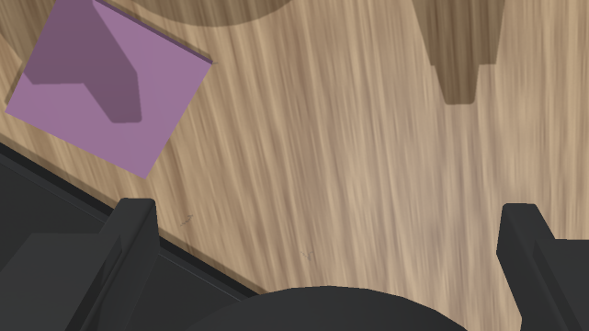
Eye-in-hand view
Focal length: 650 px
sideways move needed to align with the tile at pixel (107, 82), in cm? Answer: left 6.6
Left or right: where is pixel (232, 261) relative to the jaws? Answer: left
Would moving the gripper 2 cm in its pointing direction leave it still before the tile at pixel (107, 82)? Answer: yes
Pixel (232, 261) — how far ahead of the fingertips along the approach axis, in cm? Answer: 4.0
